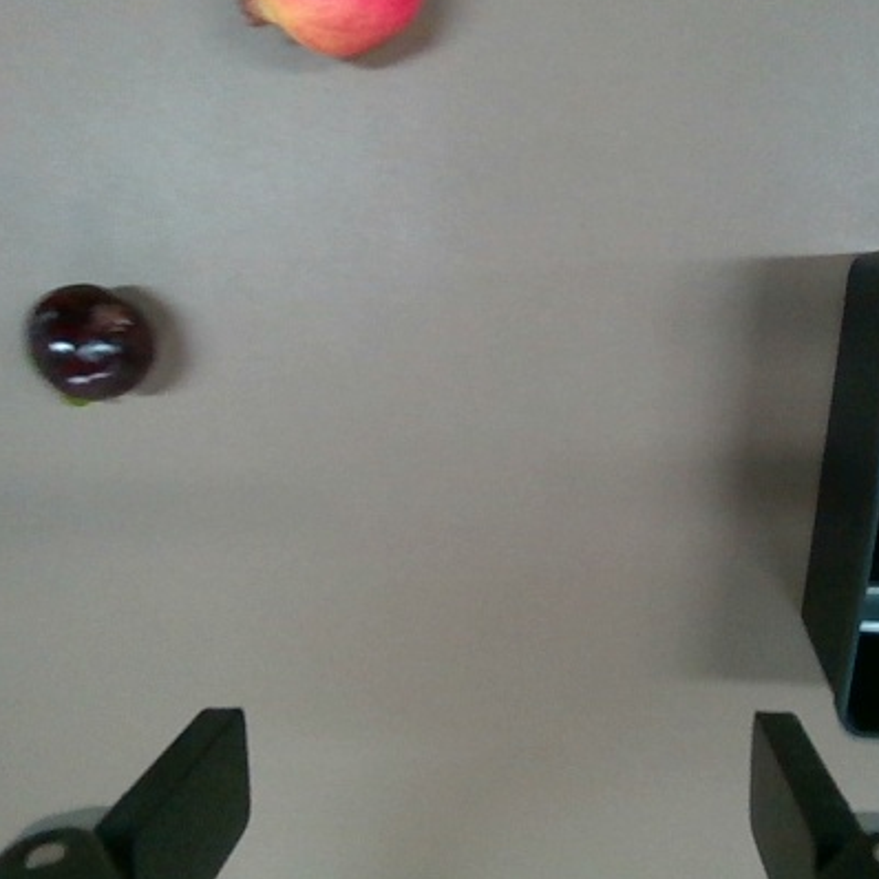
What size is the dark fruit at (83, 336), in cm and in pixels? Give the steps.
Real size ≈ 6.0 cm
Edge pixels: (44, 297), (133, 386)
Size in the image = √((133 − 44)² + (386 − 297)²) = 126 px
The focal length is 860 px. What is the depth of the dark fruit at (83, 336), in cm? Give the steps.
Depth = focal length × real size / size in the image = 860 × 6.0 / 126 = 41.0 cm
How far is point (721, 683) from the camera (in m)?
0.525
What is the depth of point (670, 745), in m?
0.535
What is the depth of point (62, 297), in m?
0.427
